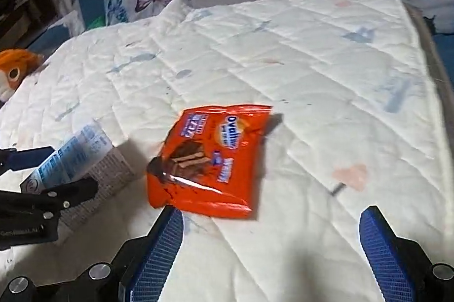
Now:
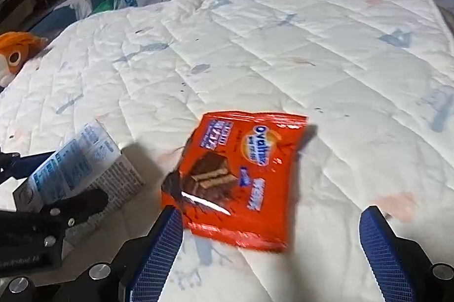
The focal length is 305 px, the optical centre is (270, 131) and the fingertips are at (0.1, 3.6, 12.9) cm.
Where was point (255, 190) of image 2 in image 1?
[225, 167]
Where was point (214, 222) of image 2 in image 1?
[191, 196]
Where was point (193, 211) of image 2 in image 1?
[173, 188]
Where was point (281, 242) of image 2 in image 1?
[246, 209]
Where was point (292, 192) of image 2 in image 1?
[258, 169]
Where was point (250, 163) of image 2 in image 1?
[222, 147]
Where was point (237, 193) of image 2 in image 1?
[210, 170]
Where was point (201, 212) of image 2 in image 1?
[180, 188]
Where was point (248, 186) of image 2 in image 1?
[219, 164]
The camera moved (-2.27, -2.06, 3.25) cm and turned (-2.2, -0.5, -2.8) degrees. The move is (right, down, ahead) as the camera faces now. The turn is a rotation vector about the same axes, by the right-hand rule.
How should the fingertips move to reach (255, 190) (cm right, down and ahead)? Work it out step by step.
In image 1: (225, 167)
Lens distortion: small
Without the rotation = (225, 167) rotated by (2.2, 0.5, 2.8) degrees = (226, 153)
Disparity in y = 153 - 190 = -37 px
Pixels from centre = 153 - 131 = 22 px
Depth = (focal length * move down - pixels from centre * move ahead) / disparity = (305 * (-2.06) - 22 * 3.25) / (-37) = (-628.3 - 71.5) / (-37) = -699.8 / (-37) = 18.9 cm
Right of the camera = (x - centre x) * depth / focal length = (255 - 270) * 18.9 / 305 = -0.9 cm
Down from the camera = (y - centre y) * depth / focal length = (190 - 131) * 18.9 / 305 = 3.7 cm
From the fingertips = (right, down, depth) - fingertips = (-0.9, 3.7, 18.9) - (0.1, 3.6, 12.9) = (-1.0, 0.1, 6.0) cm
Would closing now pinch that exact spot? no
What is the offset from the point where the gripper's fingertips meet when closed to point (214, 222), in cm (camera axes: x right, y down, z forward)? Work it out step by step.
In image 1: (191, 196)
Lens distortion: small
Without the rotation = (191, 196) rotated by (2.2, 0.5, 2.8) degrees = (192, 180)
Disparity in y = 180 - 222 = -42 px
Pixels from centre = 180 - 131 = 49 px
Depth = (focal length * move down - pixels from centre * move ahead) / disparity = (305 * (-2.06) - 49 * 3.25) / (-42) = (-628.3 - 159.25) / (-42) = -787.55 / (-42) = 18.8 cm
Right of the camera ≈ -3.6 cm
Down from the camera ≈ 5.8 cm
From the fingertips = (right, down, depth) - fingertips = (-3.6, 5.8, 18.8) - (0.1, 3.6, 12.9) = (-3.7, 2.2, 5.9) cm
Would closing now pinch that exact spot? no
